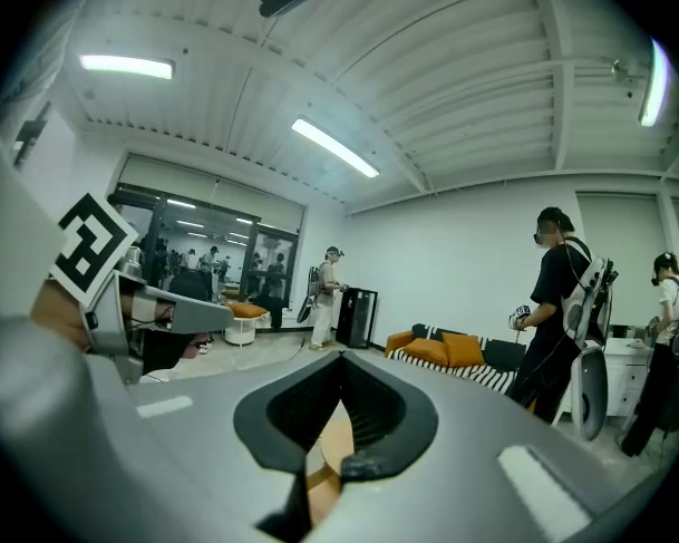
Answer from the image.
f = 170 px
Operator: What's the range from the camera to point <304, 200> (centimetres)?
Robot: 304.5 cm
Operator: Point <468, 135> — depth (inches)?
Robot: 46.9 in
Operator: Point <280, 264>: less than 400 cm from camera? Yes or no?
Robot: Yes
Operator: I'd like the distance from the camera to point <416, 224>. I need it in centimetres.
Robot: 243.7 cm
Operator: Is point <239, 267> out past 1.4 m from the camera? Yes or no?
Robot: Yes
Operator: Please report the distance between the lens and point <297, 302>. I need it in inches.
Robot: 123.0 in
